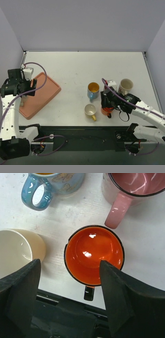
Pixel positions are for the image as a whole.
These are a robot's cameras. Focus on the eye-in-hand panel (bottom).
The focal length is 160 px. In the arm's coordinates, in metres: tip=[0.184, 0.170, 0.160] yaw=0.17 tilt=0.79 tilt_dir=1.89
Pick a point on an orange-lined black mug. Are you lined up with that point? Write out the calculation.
Orange-lined black mug: pixel (94, 253)
Going straight down, the gripper lands at: (82, 245)
Error right in the image ≈ 0.022 m
Error up in the image ≈ -0.014 m
Image right, in the arm's axes = (cos(yaw), sin(yaw)) = (cos(0.17), sin(0.17)) = (0.986, 0.169)
Image up, in the arm's axes = (-sin(yaw), cos(yaw)) = (-0.169, 0.986)
Move = error right × image right + error up × image up = 0.022 × (0.986, 0.169) + (-0.014) × (-0.169, 0.986) = (0.024, -0.010) m
Goal = tip + move = (0.184, 0.170) + (0.024, -0.010) = (0.208, 0.160) m
Length of the move = √(0.024² + (-0.010)²) = 0.026 m
Lined up (within 0.02 m)? 0.026 ≥ 0.02, so no
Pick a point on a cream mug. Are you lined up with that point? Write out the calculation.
Cream mug: pixel (11, 253)
Going straight down, the gripper lands at: (82, 245)
Error right in the image ≈ -0.131 m
Error up in the image ≈ -0.013 m
Image right, in the arm's axes = (cos(yaw), sin(yaw)) = (cos(0.17), sin(0.17)) = (0.986, 0.169)
Image up, in the arm's axes = (-sin(yaw), cos(yaw)) = (-0.169, 0.986)
Move = error right × image right + error up × image up = -0.131 × (0.986, 0.169) + (-0.013) × (-0.169, 0.986) = (-0.127, -0.035) m
Goal = tip + move = (0.184, 0.170) + (-0.127, -0.035) = (0.057, 0.135) m
Length of the move = √((-0.127)² + (-0.035)²) = 0.132 m
Lined up (within 0.02 m)? 0.132 ≥ 0.02, so no
